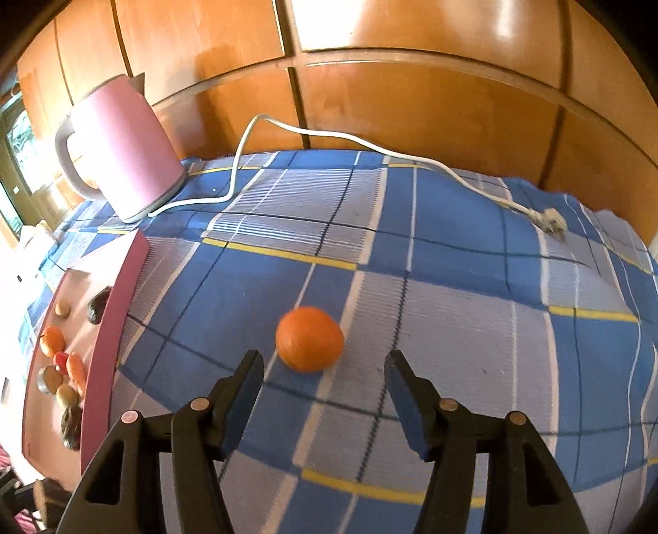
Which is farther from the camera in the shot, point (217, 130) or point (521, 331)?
point (217, 130)

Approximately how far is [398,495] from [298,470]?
2.36 inches

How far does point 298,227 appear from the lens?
24.2 centimetres

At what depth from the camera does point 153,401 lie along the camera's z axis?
0.15m

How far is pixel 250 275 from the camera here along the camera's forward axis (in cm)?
21.2

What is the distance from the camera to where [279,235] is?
237mm

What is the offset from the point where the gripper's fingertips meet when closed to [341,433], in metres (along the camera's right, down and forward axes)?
(0.010, 0.050, 0.002)

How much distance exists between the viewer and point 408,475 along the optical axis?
0.11 meters

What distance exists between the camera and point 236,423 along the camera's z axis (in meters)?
0.07

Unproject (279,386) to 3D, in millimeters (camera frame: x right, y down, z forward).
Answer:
(-28, 65, 154)

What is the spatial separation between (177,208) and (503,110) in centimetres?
47.3

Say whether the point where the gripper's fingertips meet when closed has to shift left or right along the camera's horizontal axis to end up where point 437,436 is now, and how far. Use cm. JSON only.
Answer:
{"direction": "right", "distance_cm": 3.4}

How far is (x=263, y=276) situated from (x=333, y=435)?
0.14 m

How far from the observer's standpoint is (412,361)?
153 millimetres

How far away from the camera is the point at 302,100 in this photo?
304mm

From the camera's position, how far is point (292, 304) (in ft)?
0.63

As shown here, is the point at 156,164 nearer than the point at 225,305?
No

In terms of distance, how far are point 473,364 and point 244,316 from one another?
0.562 feet

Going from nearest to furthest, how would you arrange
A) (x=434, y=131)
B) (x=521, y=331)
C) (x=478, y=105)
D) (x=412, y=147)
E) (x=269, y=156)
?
1. (x=521, y=331)
2. (x=478, y=105)
3. (x=434, y=131)
4. (x=412, y=147)
5. (x=269, y=156)

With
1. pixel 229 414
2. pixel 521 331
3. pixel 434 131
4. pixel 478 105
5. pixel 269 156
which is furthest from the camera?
pixel 269 156

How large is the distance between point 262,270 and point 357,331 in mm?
97

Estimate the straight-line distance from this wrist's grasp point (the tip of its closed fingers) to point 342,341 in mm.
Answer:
19

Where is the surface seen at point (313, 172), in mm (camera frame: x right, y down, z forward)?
(-12, -148, 303)

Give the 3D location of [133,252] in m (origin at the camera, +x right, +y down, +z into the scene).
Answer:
(-0.212, -0.039, 0.223)

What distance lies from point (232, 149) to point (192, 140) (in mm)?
107

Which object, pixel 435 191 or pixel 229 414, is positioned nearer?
pixel 229 414

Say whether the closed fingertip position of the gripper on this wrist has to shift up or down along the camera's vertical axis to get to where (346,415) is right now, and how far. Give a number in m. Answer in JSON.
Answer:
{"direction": "down", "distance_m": 0.041}
